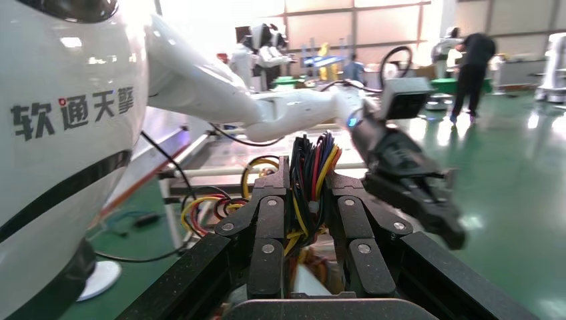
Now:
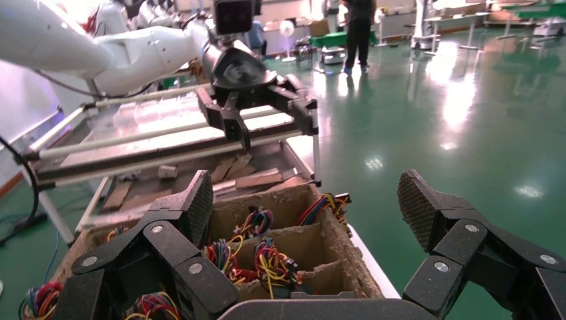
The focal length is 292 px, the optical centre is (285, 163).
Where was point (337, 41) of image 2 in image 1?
[445, 88]
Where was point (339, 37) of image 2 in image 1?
[447, 84]
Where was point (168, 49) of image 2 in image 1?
[311, 109]
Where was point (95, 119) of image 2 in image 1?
[214, 145]
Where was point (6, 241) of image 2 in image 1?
[128, 232]
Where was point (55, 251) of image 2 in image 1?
[160, 251]
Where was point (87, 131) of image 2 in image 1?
[207, 155]
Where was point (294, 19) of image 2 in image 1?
[397, 62]
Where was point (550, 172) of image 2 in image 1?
out of view
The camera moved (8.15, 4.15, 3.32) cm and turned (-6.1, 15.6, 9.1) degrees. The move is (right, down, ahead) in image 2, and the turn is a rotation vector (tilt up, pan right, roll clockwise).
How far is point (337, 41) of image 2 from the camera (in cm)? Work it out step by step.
In image 1: (445, 88)
Lens distortion: small
Without the rotation = (445, 88) rotated by (6.1, -15.6, -9.1) degrees = (342, 46)
Disparity in x = 342 - 337 = 5 px, too small to triangulate
Depth ~ 441.7 cm
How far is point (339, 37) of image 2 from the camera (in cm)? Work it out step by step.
In image 1: (447, 84)
Lens distortion: small
Without the rotation = (447, 84) rotated by (6.1, -15.6, -9.1) degrees = (343, 42)
Disparity in y = 42 - 37 = 5 px, too small to triangulate
Depth ~ 437.9 cm
